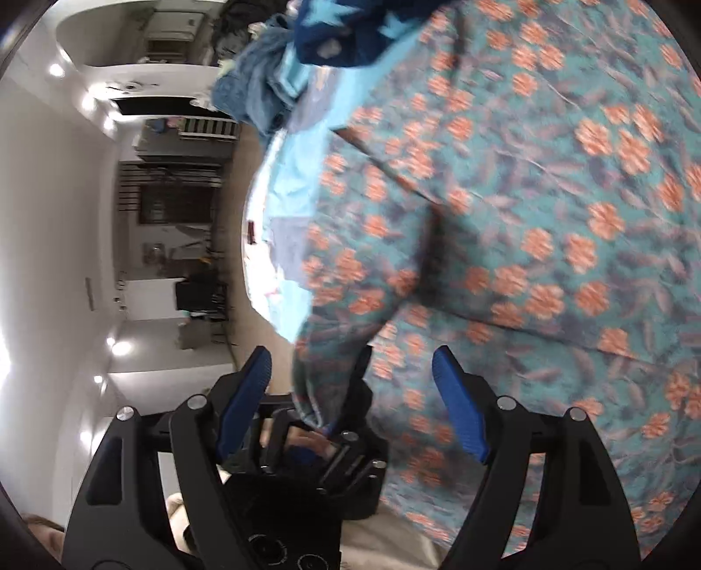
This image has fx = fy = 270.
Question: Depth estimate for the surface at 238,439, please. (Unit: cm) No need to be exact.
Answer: About 7 cm.

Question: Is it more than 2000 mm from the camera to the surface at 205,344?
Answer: Yes

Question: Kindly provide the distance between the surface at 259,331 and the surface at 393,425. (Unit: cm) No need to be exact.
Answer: Around 285 cm.

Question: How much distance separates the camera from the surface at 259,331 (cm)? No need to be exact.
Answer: Depth: 282 cm.

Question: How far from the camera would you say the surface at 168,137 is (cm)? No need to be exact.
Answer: Its depth is about 307 cm.

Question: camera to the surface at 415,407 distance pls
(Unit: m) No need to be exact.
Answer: About 0.19 m.

